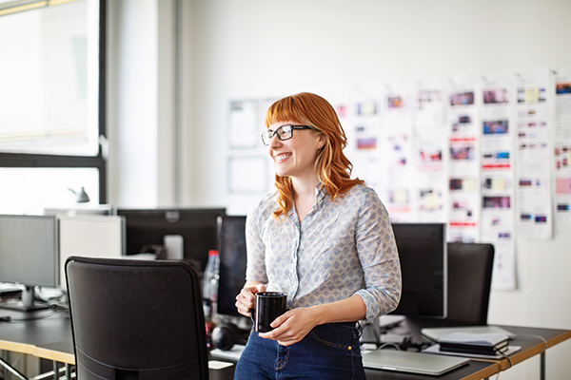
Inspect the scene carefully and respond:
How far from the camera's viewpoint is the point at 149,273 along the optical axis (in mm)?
1286

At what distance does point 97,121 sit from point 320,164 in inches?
122

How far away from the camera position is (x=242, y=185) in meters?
4.11

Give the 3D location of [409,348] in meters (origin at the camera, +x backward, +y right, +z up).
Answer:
(-2.09, 0.44, -0.56)

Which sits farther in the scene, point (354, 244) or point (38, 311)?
point (38, 311)

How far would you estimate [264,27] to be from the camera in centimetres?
405

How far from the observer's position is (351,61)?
373 centimetres

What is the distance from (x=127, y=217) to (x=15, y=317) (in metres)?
0.63

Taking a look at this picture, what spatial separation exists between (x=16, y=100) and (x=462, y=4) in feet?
9.27

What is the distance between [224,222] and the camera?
217 cm

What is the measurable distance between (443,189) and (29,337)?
7.61 feet

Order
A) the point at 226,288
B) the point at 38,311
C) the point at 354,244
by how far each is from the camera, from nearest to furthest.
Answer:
the point at 354,244, the point at 226,288, the point at 38,311

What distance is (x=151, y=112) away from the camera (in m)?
4.14

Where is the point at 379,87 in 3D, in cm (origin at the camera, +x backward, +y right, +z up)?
(-362, 58, 63)

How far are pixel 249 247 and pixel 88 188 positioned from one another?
9.41 feet

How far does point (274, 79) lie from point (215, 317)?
2.05 meters

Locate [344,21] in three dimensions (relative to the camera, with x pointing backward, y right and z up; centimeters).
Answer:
(-376, 37, 108)

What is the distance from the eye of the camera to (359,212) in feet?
4.62

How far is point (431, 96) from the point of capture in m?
3.45

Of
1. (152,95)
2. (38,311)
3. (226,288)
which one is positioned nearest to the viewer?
(226,288)

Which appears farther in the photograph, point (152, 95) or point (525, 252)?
point (152, 95)

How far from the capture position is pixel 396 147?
11.7 ft

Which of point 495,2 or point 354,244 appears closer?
point 354,244
